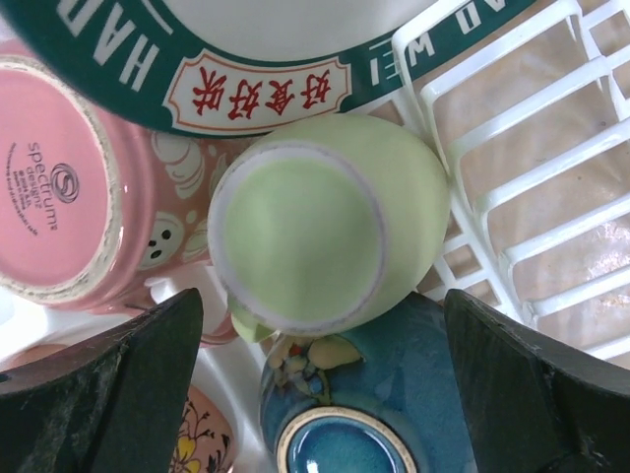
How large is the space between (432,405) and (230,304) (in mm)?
91

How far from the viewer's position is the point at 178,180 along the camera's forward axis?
0.130 meters

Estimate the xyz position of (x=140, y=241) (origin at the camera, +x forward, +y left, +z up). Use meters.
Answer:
(0.125, 0.050, -0.002)

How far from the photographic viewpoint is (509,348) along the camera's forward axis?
9.3 centimetres

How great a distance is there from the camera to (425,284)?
214mm

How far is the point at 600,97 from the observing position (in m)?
0.178

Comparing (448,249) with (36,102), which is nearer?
(36,102)

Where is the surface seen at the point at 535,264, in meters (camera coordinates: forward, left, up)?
(0.201, -0.107, -0.014)

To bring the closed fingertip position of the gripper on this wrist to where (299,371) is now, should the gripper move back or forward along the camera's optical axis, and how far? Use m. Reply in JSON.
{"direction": "forward", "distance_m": 0.037}

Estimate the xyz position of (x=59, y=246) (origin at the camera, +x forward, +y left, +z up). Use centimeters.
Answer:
(13.7, 8.0, -0.3)

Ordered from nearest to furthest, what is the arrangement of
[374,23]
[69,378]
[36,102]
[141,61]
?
[69,378]
[141,61]
[36,102]
[374,23]

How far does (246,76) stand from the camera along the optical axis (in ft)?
0.472

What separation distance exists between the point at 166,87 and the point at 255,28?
0.033 m

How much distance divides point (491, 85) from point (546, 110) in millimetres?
28

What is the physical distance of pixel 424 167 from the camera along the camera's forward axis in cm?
15.3

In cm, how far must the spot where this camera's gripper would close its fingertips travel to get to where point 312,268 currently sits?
3.0

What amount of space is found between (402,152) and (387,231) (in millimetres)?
39

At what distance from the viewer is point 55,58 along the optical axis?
8.3cm

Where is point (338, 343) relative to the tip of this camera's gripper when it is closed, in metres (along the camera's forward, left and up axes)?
(0.034, -0.007, -0.025)

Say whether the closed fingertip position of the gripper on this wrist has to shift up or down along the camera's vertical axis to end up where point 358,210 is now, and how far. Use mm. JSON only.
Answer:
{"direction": "up", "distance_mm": 29}

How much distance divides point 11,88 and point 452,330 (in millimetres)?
155

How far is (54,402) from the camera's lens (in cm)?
7.0

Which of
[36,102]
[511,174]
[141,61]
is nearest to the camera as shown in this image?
[141,61]

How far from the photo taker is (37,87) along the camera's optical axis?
12.5 cm

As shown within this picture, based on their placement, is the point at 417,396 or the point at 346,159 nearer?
the point at 346,159

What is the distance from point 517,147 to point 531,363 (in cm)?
14.1

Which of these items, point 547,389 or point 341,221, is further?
point 341,221
